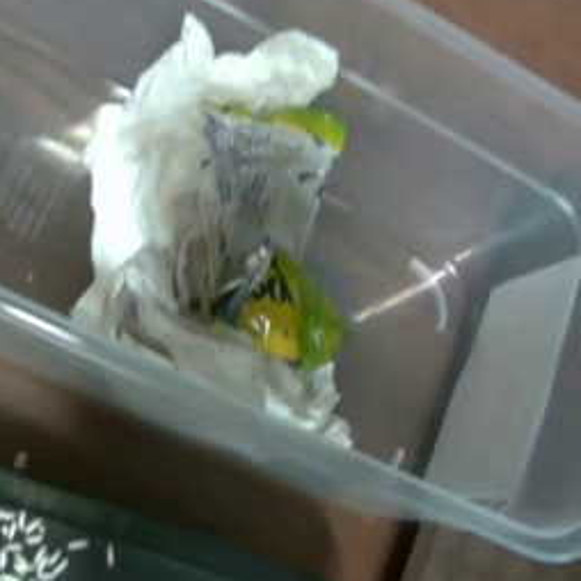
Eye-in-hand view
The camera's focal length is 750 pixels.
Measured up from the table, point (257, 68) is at 5.8 cm.
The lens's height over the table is 26.4 cm.
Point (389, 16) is 9.3 cm above the table.
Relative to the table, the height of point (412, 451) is 0.0 cm.
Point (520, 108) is 8.8 cm above the table.
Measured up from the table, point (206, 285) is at 4.8 cm.
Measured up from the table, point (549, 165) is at 7.5 cm.
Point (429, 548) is 0.0 cm above the table.
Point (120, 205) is 2.8 cm above the table.
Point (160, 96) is 4.3 cm above the table.
